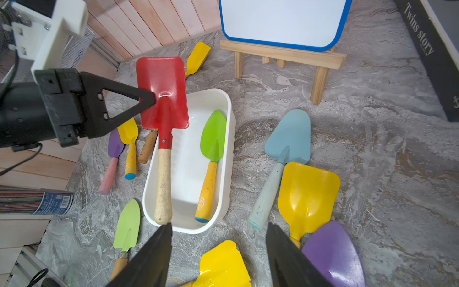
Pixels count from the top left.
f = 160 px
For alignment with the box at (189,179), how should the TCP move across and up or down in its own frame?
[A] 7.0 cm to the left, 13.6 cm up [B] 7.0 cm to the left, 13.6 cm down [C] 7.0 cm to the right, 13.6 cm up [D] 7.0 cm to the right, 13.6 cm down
[B] 7.0 cm to the left, 13.6 cm down

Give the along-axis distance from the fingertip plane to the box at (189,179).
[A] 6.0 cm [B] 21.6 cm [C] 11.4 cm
[B] 21.6 cm

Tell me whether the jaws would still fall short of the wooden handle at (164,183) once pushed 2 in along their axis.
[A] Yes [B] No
[A] Yes

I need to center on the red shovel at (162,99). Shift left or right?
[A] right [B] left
[B] left

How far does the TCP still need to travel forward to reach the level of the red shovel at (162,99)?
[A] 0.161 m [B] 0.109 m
[A] 0.161 m

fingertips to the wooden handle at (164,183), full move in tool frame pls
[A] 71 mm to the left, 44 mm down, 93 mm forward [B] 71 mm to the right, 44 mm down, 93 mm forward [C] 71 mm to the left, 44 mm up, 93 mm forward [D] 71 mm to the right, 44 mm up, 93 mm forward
[A] 71 mm to the left, 44 mm down, 93 mm forward

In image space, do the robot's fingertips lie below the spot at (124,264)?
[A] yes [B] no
[B] no

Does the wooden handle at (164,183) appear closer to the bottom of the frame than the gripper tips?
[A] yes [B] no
[B] no

